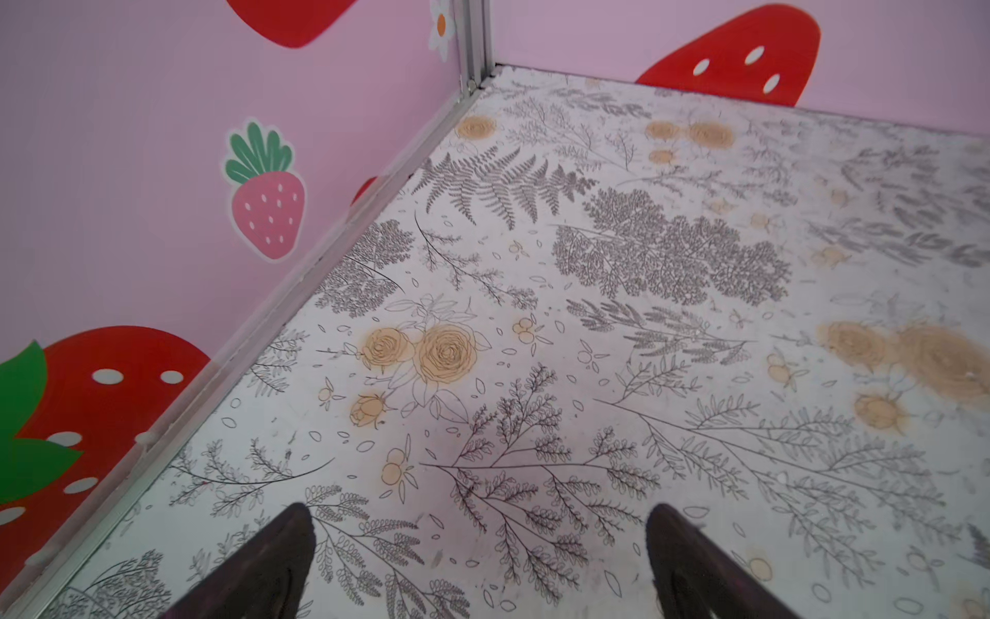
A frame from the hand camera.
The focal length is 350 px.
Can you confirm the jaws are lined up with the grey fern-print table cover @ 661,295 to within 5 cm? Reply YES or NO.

NO

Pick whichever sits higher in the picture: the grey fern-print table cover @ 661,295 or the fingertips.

the grey fern-print table cover @ 661,295

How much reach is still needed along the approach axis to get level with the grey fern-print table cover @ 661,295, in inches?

5.7

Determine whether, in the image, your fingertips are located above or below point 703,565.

above

